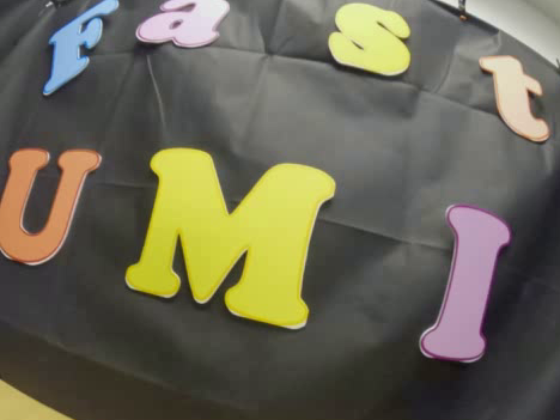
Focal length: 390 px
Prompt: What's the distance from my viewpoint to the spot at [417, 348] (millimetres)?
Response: 626 mm

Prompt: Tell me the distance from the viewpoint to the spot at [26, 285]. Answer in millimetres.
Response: 752 mm

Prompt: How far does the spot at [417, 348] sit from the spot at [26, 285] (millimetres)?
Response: 842 mm

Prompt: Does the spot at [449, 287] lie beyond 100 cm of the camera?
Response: No

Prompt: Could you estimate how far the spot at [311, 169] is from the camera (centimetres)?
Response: 71.8 cm

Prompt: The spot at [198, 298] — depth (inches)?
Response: 27.2 in

